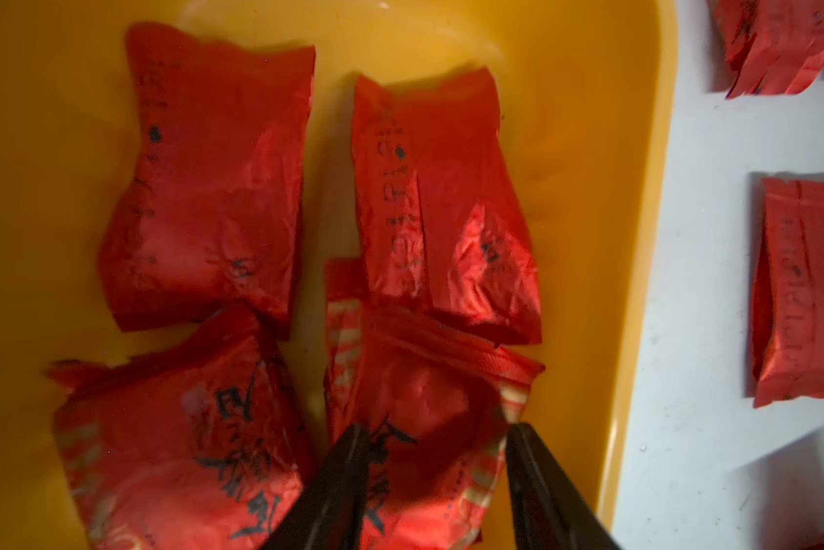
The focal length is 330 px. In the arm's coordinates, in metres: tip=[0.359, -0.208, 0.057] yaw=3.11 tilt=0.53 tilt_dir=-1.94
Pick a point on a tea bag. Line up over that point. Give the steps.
Tea bag: pixel (423, 395)
Spot straight below the gripper: (440, 436)
Error right in the picture: about -0.005 m
Error up in the picture: about 0.012 m
Picture right, in the arm's axes = (cos(yaw), sin(yaw)) = (cos(3.11), sin(3.11)) = (-1.000, 0.032)
Picture up, in the arm's axes = (-sin(yaw), cos(yaw)) = (-0.032, -1.000)
Move = error right * picture right + error up * picture up = -0.005 * (-1.000, 0.032) + 0.012 * (-0.032, -1.000) = (0.005, -0.012) m
New position = tip + move = (0.359, -0.208) + (0.005, -0.012) = (0.364, -0.220) m
Length of the move = sqrt(0.005^2 + (-0.012)^2) = 0.013 m
Lined up to begin with (within 0.02 m)? 0.013 < 0.02, so yes
